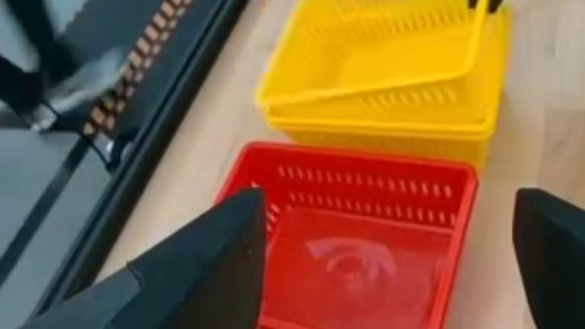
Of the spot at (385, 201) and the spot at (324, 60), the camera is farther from the spot at (324, 60).
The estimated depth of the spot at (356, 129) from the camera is 38.1cm.
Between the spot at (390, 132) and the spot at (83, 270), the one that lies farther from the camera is the spot at (83, 270).
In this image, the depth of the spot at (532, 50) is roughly 44.8cm.
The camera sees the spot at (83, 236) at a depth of 47.4cm.
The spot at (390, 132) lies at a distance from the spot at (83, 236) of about 24.7cm.
